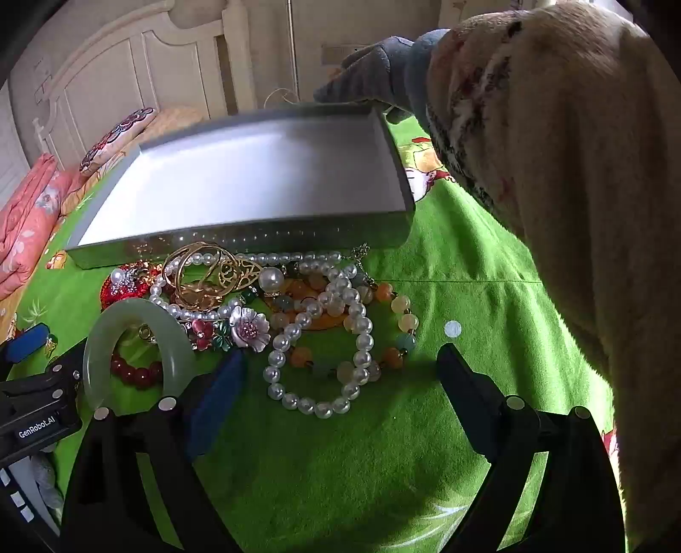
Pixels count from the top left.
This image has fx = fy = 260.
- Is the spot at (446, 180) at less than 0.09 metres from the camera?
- No.
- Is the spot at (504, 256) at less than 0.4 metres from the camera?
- Yes.
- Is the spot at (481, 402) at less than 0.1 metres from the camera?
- Yes.
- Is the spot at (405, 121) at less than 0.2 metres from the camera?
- No.
